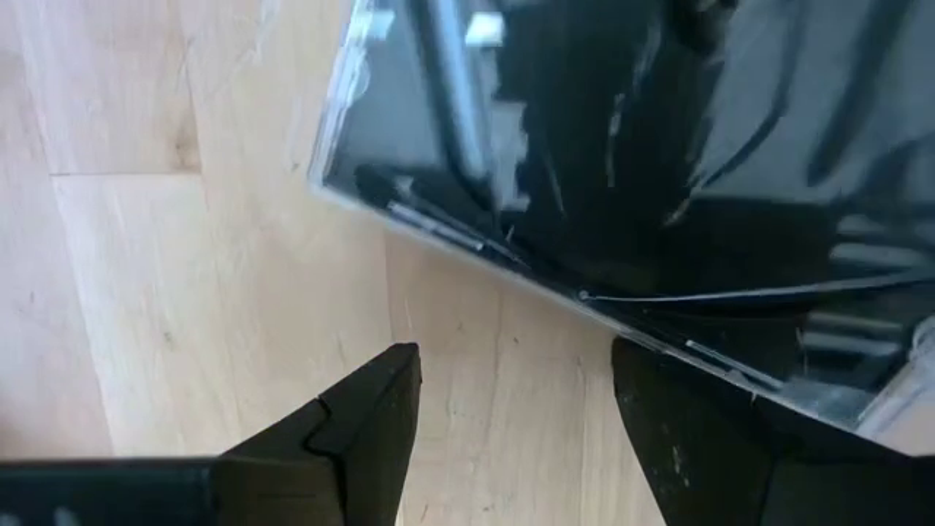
<question>How far does the TCP still need to travel forward to reach the level of the case located at (x=642, y=174)?</question>
<answer>0.8 centimeters.</answer>
<question>Determine the lateral and vertical displacement of the end effector required to align it with the case located at (x=642, y=174) in the gripper's own frame.</question>
<answer>2.7 centimeters right and 3.9 centimeters up.</answer>
